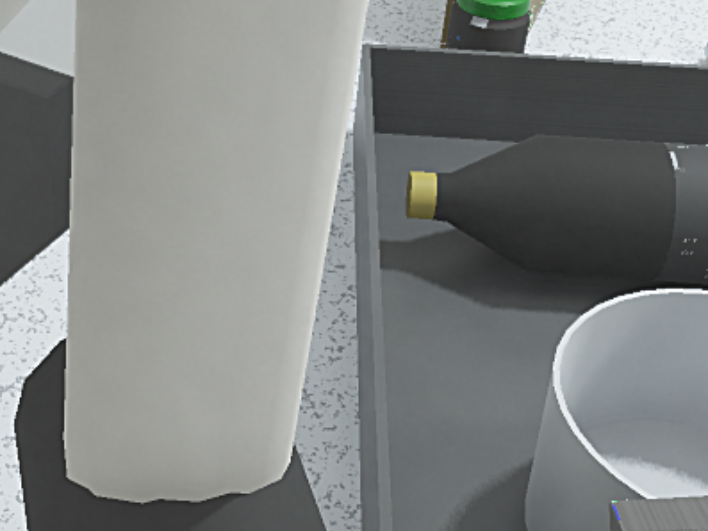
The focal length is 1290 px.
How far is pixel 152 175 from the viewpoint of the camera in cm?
33.5

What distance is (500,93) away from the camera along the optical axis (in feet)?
3.15

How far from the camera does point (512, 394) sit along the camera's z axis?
2.515ft

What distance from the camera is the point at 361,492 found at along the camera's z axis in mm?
694

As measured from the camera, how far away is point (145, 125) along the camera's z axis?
0.33 meters

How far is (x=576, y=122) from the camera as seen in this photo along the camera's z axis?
97.7 centimetres

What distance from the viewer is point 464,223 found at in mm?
830

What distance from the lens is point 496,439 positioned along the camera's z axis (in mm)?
736

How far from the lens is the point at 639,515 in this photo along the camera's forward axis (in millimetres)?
552
